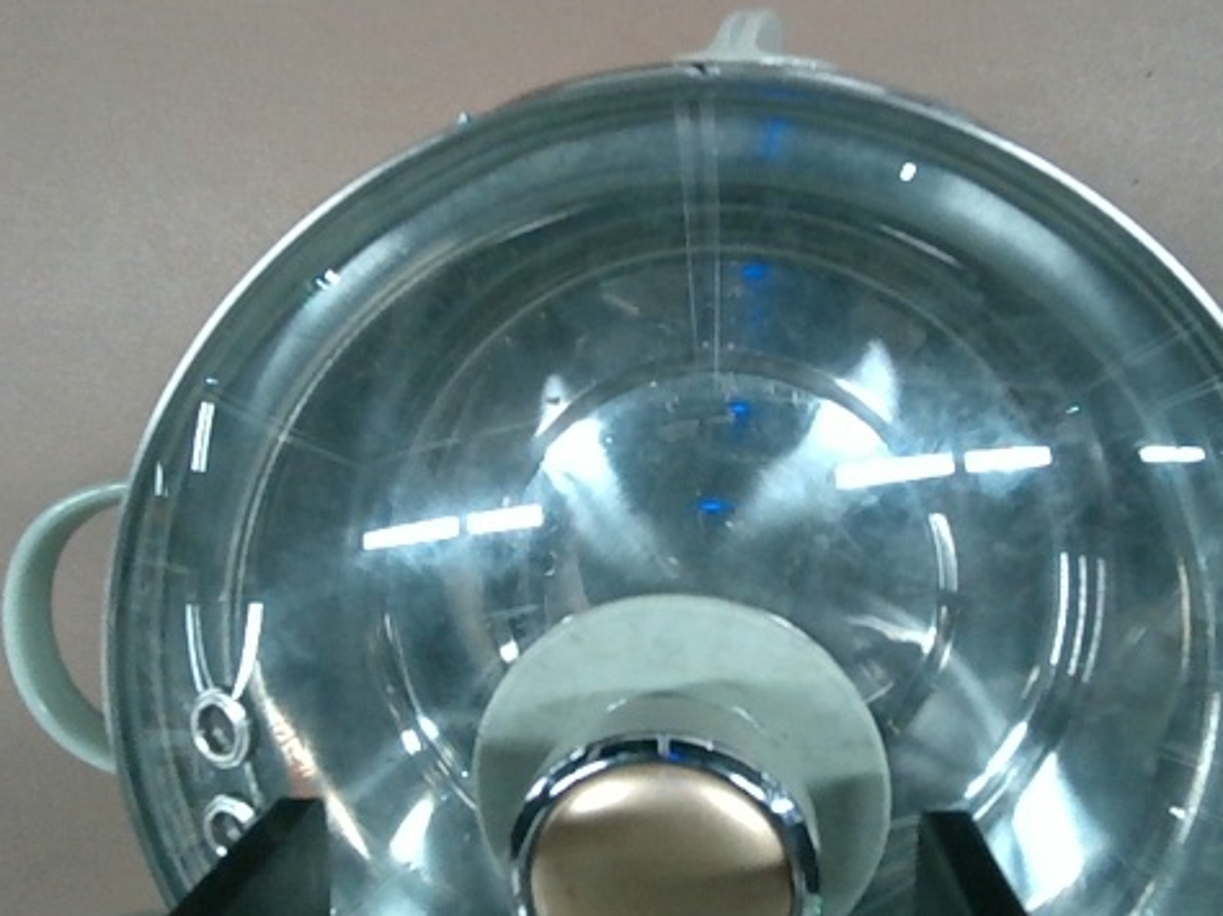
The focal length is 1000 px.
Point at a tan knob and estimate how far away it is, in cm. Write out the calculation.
Position in the image: (664, 891)
Opposite edges: (530, 862), (798, 907)
Size in the image = sqrt((798 - 530)^2 + (907 - 862)^2) = 272 px
True size: about 3.7 cm
Distance from the camera = focal length * true size / size in the image = 1000 * 3.7 / 272 = 13.6 cm
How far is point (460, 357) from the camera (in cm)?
20.2
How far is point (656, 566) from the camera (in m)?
0.208
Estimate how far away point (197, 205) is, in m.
0.322
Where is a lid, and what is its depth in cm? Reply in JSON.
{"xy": [767, 341], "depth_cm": 19.8}
